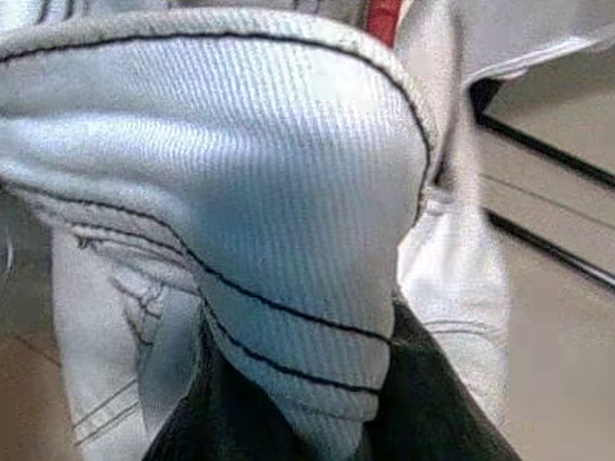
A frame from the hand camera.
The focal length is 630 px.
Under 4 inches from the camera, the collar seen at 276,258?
yes
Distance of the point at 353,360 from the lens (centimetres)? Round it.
roughly 6 centimetres
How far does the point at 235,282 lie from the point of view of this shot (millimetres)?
roughly 61 millimetres
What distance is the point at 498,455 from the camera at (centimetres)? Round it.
roughly 6 centimetres
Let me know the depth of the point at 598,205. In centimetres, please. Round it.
roughly 89 centimetres
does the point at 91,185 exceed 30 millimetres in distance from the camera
yes
